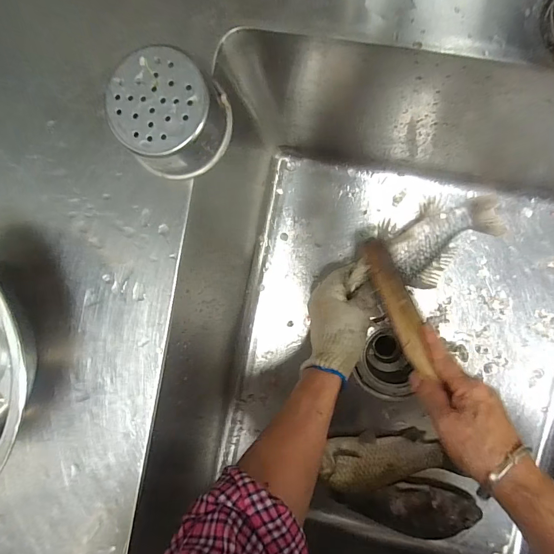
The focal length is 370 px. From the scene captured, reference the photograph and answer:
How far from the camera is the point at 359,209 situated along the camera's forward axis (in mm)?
505

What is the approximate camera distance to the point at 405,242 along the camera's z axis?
46.8 cm

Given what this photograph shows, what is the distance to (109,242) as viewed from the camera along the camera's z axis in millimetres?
260

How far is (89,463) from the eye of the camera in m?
0.27

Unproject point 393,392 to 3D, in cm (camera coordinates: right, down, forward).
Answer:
(15.9, 15.7, 50.0)

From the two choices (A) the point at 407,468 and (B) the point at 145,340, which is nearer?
(B) the point at 145,340

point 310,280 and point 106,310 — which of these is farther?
point 310,280

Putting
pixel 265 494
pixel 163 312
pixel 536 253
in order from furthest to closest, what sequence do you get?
pixel 536 253 → pixel 265 494 → pixel 163 312

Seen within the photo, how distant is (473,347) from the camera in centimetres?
50.2

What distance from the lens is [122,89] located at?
216mm

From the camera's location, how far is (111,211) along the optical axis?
0.852 feet

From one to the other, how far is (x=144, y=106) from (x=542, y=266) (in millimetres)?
513

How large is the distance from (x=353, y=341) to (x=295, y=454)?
139 mm

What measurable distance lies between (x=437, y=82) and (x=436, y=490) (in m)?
0.53

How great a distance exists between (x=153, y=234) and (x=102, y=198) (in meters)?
0.05

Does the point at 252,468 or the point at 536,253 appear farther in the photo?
the point at 536,253

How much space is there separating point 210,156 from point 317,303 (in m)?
0.25

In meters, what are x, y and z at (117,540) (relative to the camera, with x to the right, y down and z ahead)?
(-0.118, 0.194, 0.270)

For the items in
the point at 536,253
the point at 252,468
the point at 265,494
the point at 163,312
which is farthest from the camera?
the point at 536,253

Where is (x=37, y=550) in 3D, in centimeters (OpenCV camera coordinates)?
(-18.0, 20.6, 27.6)

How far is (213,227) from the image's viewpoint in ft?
1.07

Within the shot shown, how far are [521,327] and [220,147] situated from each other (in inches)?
18.50

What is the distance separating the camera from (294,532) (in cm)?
28.5
